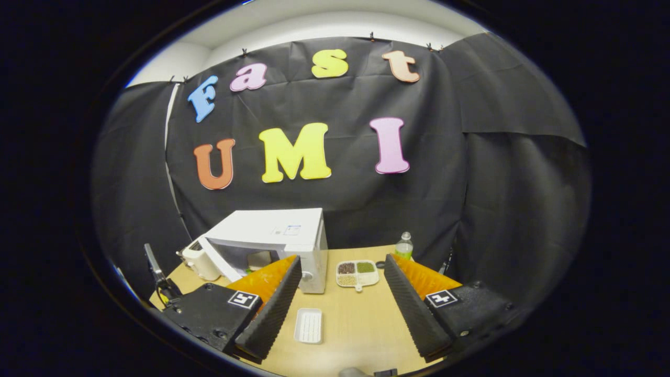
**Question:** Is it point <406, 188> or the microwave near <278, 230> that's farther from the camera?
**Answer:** Point <406, 188>

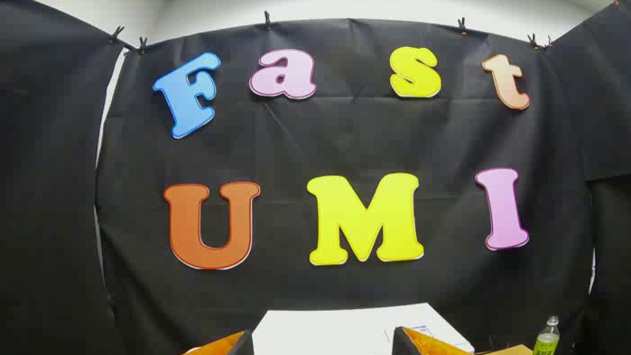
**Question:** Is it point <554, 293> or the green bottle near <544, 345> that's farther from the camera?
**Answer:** Point <554, 293>

